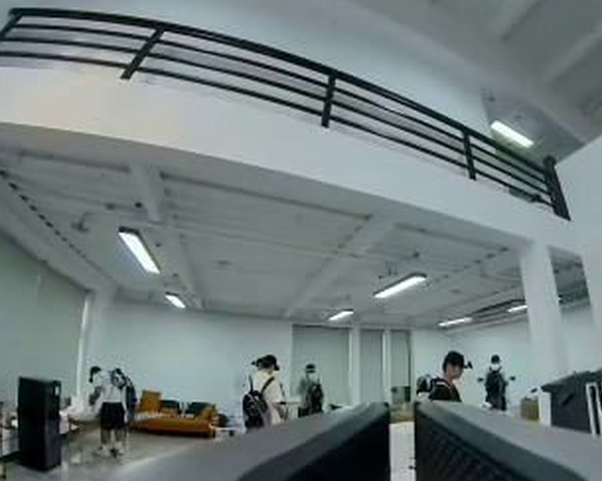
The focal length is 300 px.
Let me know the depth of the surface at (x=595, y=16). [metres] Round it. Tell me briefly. Close to 2.3 m.
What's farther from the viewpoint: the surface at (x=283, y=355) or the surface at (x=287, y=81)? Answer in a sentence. The surface at (x=283, y=355) is the more distant one.
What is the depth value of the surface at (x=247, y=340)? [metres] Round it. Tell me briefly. Depth: 5.7 m.
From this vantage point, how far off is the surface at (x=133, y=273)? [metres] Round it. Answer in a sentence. I'd say 4.9 m.
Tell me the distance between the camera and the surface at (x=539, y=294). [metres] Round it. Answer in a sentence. The surface at (x=539, y=294) sits about 2.0 m away.
